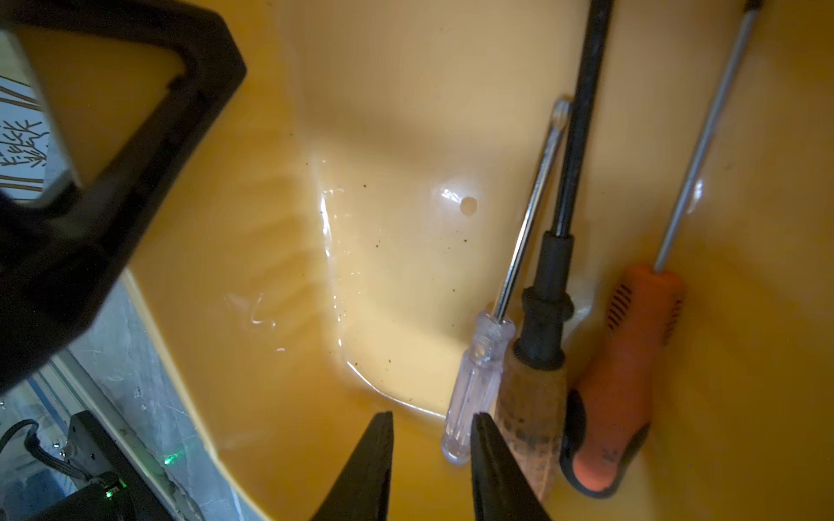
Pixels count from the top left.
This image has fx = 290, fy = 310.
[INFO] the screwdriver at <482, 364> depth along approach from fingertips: 2.7 centimeters.
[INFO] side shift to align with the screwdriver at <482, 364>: 2.4 centimeters right.
